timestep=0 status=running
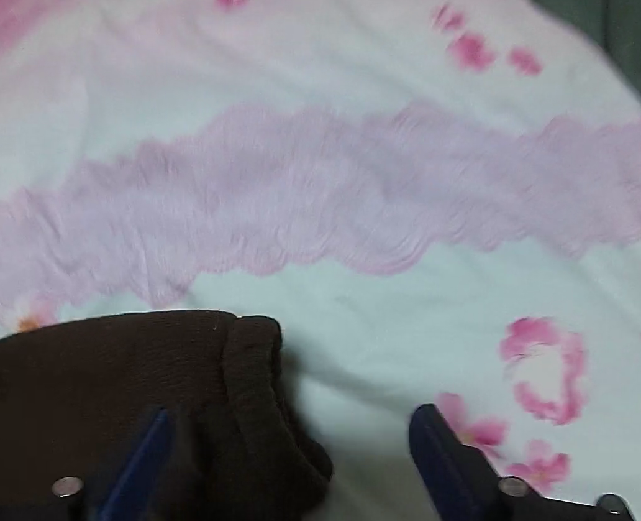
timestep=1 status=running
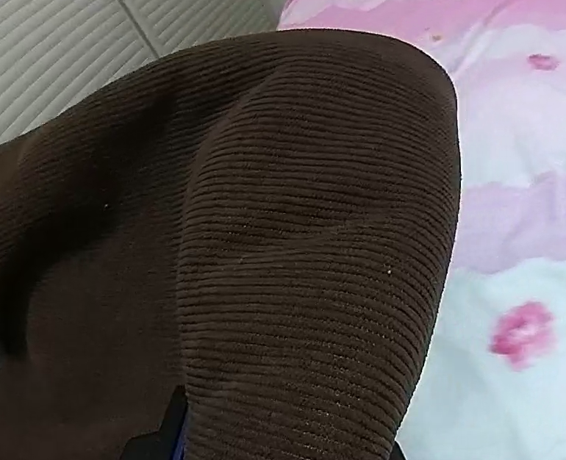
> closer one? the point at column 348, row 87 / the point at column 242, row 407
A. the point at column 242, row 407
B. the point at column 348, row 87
A.
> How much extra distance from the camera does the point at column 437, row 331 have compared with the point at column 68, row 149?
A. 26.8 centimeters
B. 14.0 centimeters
A.
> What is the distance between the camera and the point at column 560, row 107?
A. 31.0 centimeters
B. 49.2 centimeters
B.
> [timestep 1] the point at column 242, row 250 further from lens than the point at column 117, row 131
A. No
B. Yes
A.
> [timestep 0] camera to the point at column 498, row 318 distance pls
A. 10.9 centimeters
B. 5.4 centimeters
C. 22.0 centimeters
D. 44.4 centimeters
C.
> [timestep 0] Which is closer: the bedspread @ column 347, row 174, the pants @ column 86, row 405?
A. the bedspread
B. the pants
B.
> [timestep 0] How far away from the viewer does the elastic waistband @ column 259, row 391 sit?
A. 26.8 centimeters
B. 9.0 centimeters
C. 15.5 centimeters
C.
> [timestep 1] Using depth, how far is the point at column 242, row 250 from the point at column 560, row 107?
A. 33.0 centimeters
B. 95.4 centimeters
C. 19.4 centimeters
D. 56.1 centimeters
D.
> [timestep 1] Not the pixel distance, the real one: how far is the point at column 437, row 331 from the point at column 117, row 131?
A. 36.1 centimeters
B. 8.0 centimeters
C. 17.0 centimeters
A.
